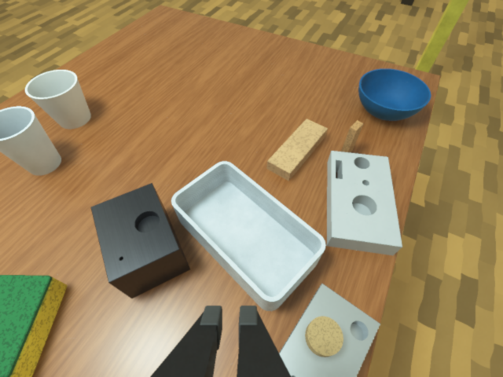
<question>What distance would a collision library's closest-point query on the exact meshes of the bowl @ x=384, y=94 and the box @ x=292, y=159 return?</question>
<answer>8.6 centimeters</answer>
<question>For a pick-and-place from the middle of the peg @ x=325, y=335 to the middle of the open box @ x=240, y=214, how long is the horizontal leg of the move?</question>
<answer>15.3 centimeters</answer>
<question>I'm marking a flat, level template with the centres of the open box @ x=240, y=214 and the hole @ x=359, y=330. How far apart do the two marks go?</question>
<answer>17.3 centimeters</answer>
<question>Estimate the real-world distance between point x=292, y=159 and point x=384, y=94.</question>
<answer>27.0 centimeters</answer>
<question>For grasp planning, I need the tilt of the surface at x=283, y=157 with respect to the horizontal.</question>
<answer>0 deg</answer>
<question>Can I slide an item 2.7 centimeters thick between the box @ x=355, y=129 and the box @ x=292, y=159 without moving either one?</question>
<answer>Yes</answer>
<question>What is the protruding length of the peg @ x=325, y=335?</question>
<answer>1.6 centimeters</answer>
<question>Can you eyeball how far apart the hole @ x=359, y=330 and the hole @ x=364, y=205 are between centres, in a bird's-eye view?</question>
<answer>16.2 centimeters</answer>
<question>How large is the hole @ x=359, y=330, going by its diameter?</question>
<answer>1.9 centimeters</answer>
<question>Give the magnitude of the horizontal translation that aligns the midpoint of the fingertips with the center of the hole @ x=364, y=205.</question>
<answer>24.1 centimeters</answer>
